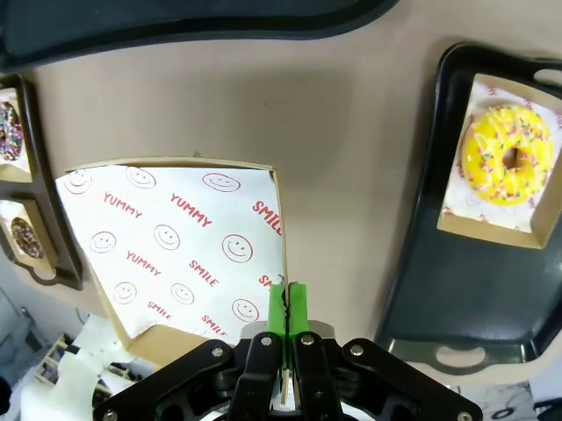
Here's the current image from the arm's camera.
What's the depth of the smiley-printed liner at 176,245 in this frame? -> 164 mm
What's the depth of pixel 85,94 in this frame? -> 312 mm
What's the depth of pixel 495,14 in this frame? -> 189 mm
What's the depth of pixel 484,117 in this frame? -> 211 mm
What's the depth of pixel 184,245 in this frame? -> 162 mm
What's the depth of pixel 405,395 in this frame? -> 75 mm
